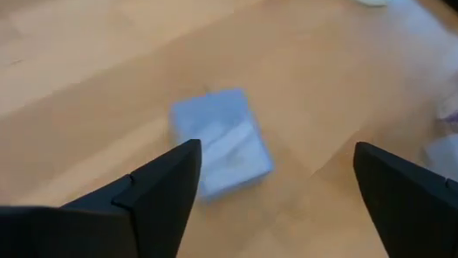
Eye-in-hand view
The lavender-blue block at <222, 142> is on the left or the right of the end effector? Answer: left
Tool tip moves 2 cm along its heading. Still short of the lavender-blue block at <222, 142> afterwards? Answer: yes
